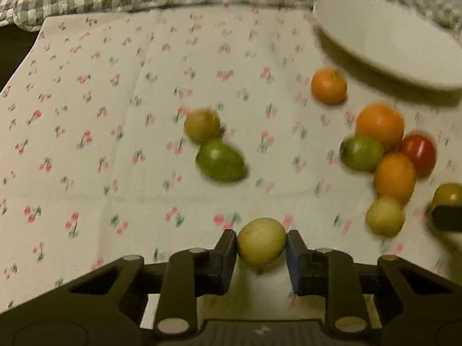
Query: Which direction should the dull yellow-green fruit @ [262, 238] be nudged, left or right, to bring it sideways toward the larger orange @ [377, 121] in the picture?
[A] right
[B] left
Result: [A]
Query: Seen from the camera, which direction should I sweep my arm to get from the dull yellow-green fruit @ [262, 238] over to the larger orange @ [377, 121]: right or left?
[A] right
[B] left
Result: [A]
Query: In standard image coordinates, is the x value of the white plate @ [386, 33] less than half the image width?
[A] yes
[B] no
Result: [B]
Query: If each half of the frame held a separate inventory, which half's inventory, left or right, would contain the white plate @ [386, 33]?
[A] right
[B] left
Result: [A]
